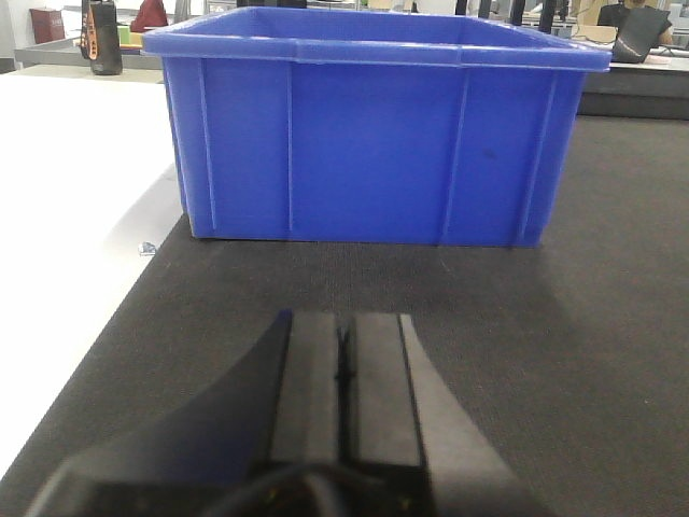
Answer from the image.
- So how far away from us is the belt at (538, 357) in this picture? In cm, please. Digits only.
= 33.9
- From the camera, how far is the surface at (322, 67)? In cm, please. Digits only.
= 39.6
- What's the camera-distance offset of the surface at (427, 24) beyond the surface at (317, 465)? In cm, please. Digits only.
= 70.6
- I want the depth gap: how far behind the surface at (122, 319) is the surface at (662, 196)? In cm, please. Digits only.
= 26.0
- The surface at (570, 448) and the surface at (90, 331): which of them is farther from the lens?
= surface at (90, 331)
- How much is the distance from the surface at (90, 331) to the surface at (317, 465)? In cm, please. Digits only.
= 37.6
